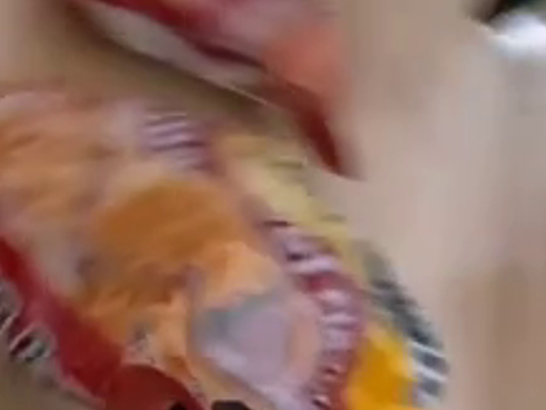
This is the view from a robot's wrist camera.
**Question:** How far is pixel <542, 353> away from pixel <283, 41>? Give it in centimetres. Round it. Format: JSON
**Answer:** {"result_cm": 17}

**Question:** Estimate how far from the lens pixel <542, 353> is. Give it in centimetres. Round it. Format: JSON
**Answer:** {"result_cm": 32}

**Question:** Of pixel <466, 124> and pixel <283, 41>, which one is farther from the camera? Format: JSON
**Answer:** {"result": "pixel <466, 124>"}

